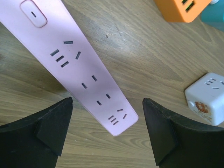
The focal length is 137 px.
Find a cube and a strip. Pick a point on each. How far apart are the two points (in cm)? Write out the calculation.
Cube: pixel (206, 98), depth ≈ 20.2 cm
Strip: pixel (80, 66), depth ≈ 12.7 cm
Difference in the image plane ≈ 17.4 cm
Depth difference = 20.2 - 12.7 = 7.5 cm
Distance = √(difference in the image plane² + depth difference²) = √(17.4² + 7.5²) = 18.9 cm
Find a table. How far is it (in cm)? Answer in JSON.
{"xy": [147, 52], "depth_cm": 18.1}
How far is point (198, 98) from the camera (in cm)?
21.1
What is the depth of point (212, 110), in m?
0.20
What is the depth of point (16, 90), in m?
0.15
